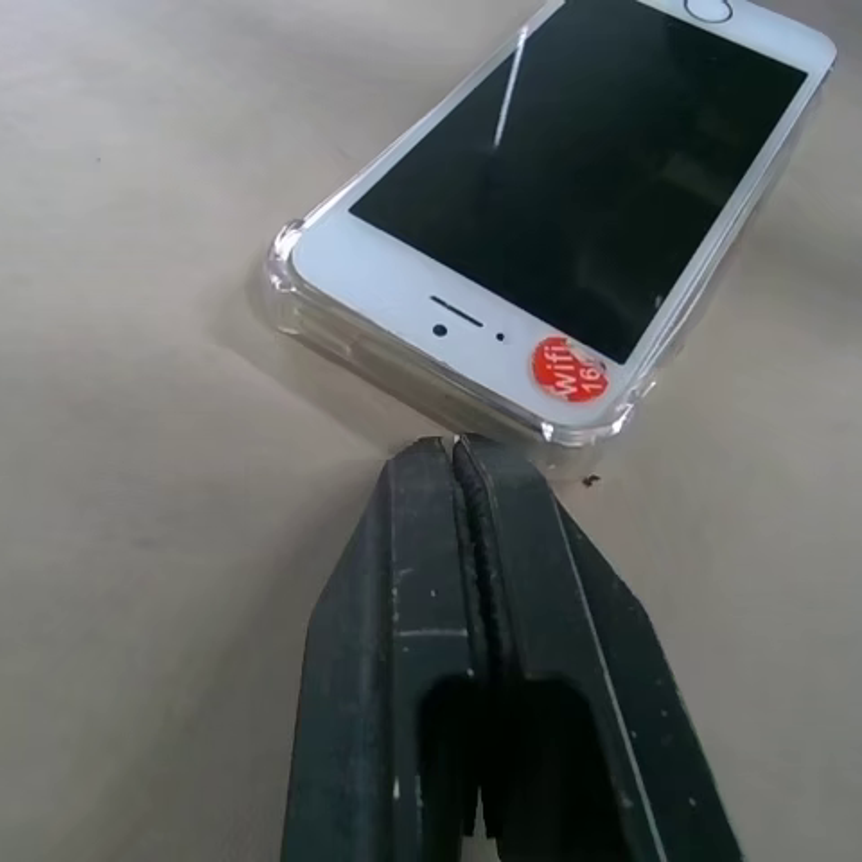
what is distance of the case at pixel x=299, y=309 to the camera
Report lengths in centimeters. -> The case at pixel x=299, y=309 sits 11.1cm from the camera.
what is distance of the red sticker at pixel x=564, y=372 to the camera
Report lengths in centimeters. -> The red sticker at pixel x=564, y=372 sits 10.5cm from the camera.
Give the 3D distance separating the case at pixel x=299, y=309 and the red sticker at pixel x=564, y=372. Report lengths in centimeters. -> From the case at pixel x=299, y=309 to the red sticker at pixel x=564, y=372 it is 4.2cm.
